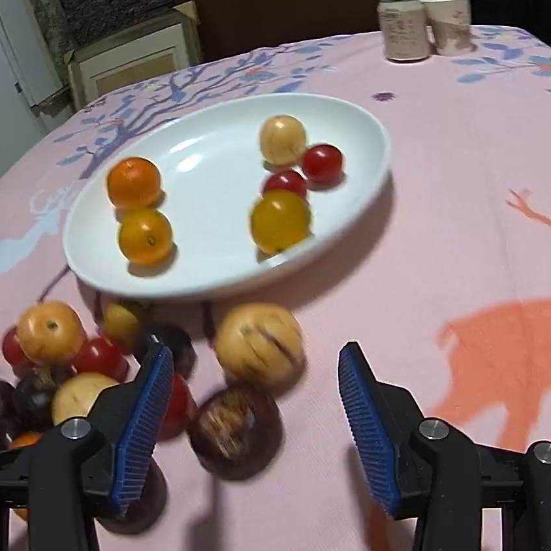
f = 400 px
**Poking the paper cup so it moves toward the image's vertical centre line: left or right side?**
right

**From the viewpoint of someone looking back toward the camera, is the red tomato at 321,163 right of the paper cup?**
yes

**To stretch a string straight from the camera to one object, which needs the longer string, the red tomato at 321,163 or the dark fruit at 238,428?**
the red tomato

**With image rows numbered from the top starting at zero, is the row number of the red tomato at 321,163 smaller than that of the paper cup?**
no

